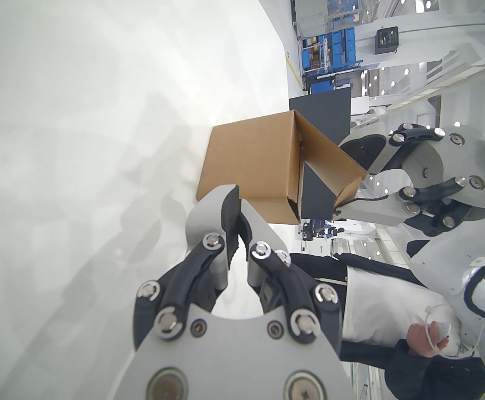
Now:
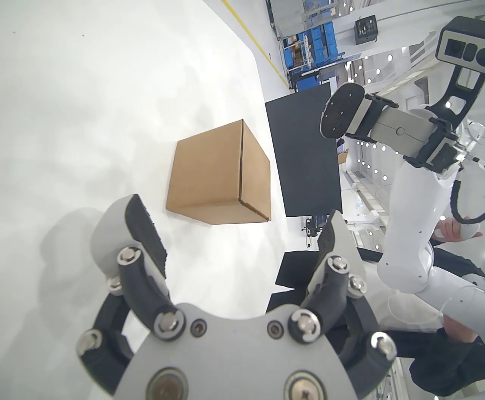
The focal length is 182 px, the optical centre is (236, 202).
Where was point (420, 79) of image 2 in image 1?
[434, 97]
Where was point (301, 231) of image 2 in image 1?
[297, 234]
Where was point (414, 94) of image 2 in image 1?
[426, 111]
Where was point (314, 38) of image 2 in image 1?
[334, 42]
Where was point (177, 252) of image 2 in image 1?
hidden
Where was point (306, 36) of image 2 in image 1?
[326, 39]
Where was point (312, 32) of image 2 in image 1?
[332, 36]
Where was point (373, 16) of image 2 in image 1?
[396, 28]
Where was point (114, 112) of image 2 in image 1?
[158, 83]
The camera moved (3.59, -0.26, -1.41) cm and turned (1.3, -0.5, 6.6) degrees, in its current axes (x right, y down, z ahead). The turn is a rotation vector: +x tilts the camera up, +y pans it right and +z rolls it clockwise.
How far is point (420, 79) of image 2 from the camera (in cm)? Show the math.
Same point in image 1: (434, 97)
Lens distortion: too large to triangulate
Depth ≈ 524.4 cm
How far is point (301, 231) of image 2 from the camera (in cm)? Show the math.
Same point in image 1: (297, 234)
Lens distortion: small
Without the rotation = (297, 234) rotated by (-1.3, 0.5, -6.6) degrees = (303, 231)
Shift in x = 303 − 301 = 2 px, too small to triangulate
Depth ≈ 536.6 cm
